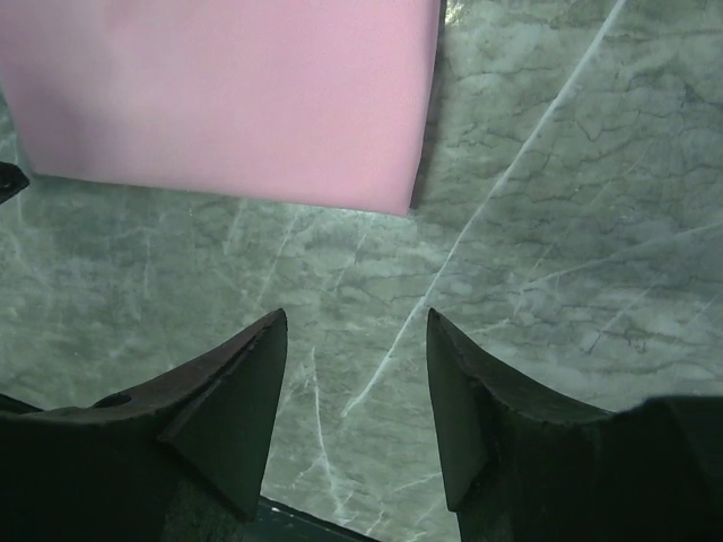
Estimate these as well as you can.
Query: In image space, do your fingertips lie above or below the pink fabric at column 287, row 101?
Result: below
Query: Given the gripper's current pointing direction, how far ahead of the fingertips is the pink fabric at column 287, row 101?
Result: about 9.3 centimeters
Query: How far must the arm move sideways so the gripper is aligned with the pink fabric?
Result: left: 3.1 centimeters
